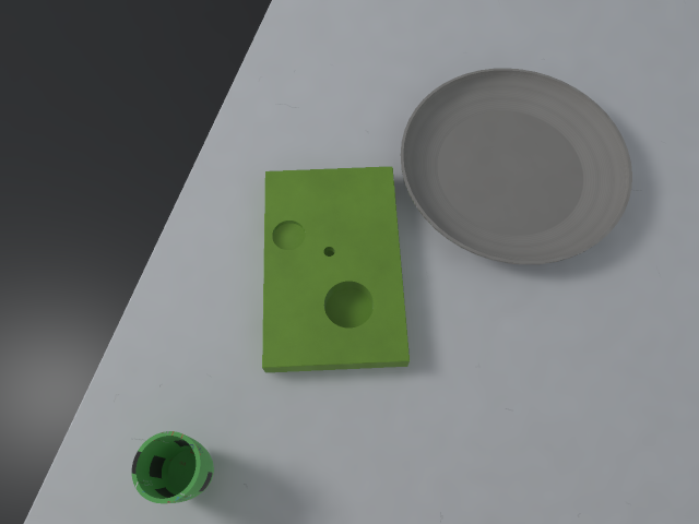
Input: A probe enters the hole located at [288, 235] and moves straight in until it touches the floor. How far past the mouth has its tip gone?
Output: 6 millimeters
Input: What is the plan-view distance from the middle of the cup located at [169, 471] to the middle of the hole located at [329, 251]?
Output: 228 millimeters
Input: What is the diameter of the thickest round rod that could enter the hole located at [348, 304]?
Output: 46 millimeters
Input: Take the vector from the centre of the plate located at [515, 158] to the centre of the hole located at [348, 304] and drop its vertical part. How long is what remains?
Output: 231 millimeters
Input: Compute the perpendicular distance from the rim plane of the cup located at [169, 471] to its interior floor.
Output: 65 millimeters
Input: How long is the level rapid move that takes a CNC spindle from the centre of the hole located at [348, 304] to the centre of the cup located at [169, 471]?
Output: 197 millimeters
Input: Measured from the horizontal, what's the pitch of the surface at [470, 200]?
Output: 0 deg
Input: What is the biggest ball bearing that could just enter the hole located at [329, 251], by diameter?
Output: 10 millimeters
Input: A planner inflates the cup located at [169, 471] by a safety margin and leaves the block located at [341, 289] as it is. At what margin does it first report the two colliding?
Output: 80 millimeters
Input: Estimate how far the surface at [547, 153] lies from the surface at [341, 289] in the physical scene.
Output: 269 millimeters
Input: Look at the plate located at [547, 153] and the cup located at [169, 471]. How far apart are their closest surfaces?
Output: 286 millimeters
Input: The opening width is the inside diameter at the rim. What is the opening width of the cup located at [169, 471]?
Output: 44 millimeters
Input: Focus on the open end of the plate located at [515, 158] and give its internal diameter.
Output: 229 millimeters
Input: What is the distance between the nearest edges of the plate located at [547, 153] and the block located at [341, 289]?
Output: 9 millimeters
